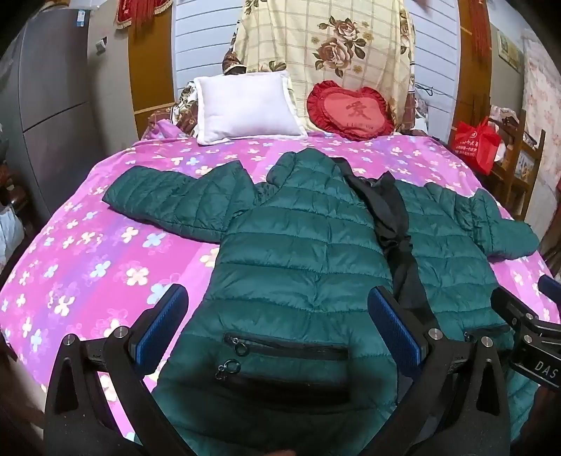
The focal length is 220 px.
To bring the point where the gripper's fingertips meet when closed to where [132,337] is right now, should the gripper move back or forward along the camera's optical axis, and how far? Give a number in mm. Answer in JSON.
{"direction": "back", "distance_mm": 69}

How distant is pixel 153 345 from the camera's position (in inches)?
2.67

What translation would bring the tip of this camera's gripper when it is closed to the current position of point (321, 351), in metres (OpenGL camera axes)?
(0.040, -0.074, -0.037)

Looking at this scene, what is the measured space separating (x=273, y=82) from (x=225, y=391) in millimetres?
1022

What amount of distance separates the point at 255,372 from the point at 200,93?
0.980 metres

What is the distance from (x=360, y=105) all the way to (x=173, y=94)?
1.076 meters

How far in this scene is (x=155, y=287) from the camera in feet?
0.814

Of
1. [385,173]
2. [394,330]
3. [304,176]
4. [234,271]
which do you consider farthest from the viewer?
[385,173]

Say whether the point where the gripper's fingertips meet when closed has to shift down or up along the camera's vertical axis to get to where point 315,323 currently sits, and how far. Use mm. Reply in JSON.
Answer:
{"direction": "down", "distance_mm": 57}

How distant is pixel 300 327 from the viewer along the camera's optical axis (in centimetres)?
19.1

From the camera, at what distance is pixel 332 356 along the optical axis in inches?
6.38

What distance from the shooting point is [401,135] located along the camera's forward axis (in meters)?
0.893

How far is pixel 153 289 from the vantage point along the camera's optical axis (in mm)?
245

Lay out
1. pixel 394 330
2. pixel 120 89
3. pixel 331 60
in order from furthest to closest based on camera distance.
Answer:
pixel 120 89, pixel 331 60, pixel 394 330

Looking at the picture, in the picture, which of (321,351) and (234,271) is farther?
(234,271)

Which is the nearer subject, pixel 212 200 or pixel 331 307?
pixel 331 307

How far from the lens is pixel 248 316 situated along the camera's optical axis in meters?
0.198

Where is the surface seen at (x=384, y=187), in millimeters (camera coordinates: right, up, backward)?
(203, 79, -367)

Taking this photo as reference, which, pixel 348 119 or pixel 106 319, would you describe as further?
pixel 348 119

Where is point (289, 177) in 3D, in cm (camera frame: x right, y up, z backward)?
(2.1, 8.7, -35.5)

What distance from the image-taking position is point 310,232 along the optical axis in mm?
283

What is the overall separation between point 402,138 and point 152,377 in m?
1.202

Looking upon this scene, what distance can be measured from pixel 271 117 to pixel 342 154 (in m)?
0.324

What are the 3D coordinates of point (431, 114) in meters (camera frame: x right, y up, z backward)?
(0.984, 0.732, -0.973)

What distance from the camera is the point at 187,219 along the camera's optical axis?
322mm

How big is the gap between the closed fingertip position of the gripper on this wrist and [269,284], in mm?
102

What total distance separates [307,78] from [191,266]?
1.046 m
